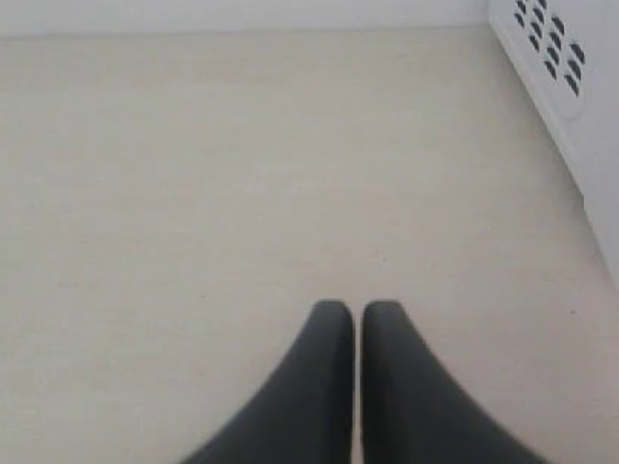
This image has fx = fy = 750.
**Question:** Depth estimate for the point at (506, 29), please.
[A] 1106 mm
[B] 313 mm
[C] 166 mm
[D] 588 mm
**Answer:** D

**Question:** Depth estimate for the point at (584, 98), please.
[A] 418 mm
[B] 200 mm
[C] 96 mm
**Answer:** A

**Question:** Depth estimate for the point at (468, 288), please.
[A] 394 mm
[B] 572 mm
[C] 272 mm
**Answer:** A

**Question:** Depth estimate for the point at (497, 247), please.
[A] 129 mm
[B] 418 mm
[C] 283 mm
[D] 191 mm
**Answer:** B

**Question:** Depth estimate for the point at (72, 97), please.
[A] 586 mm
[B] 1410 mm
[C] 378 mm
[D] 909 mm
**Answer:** A

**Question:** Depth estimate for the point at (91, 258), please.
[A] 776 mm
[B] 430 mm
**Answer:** B

